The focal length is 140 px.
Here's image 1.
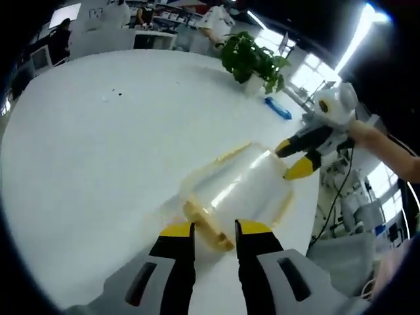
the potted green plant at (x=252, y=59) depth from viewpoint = 46.0cm
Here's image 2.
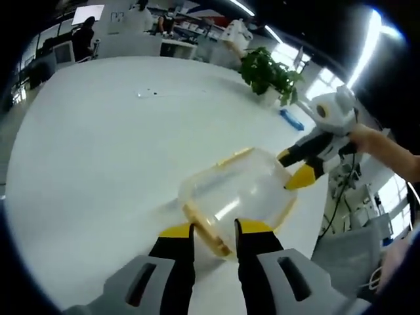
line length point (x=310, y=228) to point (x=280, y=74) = 65.7cm
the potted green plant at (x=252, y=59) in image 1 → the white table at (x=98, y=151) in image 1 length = 60.9cm
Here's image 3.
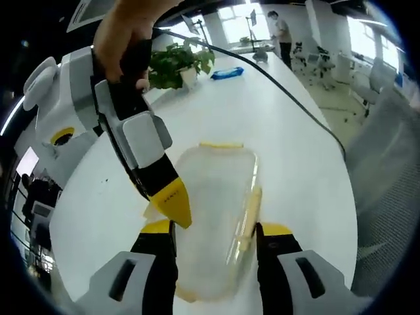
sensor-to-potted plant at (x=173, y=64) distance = 48.6cm
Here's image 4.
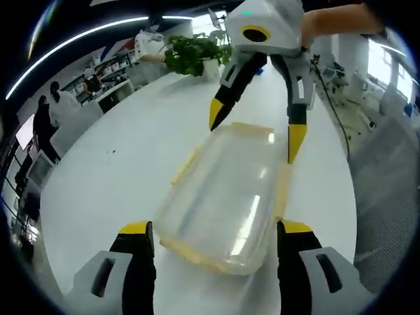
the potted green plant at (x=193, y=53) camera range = 48.0cm
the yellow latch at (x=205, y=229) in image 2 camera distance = 10.9cm
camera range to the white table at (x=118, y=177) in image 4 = 26.2cm
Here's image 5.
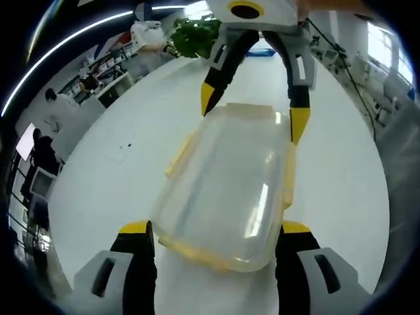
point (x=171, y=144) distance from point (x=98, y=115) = 80.7cm
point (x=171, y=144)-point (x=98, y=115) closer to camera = point (x=171, y=144)
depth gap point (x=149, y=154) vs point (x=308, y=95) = 16.0cm
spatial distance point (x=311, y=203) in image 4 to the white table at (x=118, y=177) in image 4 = 37.9cm
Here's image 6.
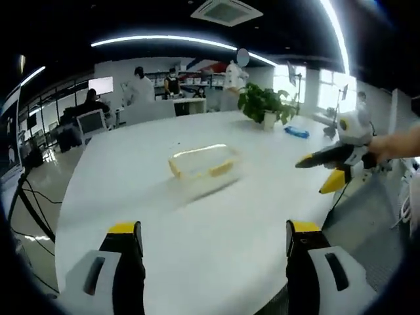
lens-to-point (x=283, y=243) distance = 19.8cm
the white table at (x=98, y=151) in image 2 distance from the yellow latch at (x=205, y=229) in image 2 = 21.7cm
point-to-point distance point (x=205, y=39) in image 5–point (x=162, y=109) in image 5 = 38.0cm
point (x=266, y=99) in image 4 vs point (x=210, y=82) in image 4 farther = point (x=210, y=82) in image 4
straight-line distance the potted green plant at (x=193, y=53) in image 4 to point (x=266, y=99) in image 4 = 38.6cm
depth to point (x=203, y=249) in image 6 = 19.7cm
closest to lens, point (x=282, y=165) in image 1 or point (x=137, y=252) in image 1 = point (x=137, y=252) in image 1
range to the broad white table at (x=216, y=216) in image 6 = 26.3cm
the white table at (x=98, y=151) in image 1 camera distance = 17.0cm
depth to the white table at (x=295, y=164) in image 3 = 20.7cm
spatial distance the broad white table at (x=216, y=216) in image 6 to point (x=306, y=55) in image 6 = 574.8cm
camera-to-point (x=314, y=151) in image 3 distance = 21.0cm
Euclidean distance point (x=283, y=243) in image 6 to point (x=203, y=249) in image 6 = 14.4cm
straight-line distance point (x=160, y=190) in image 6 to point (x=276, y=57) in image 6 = 590.8cm
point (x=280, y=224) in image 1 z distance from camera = 23.4cm
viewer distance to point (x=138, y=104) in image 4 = 59.6cm
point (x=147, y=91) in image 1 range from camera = 31.9cm
